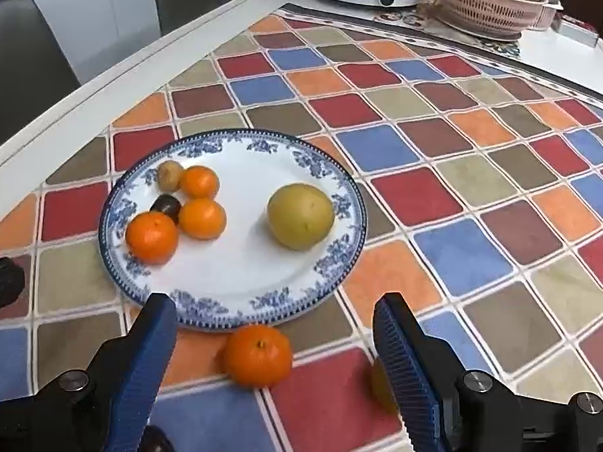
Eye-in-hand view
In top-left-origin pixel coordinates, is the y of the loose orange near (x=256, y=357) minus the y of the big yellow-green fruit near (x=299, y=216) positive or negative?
positive

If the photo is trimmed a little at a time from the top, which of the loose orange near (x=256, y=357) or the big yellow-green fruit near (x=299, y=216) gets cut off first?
the big yellow-green fruit

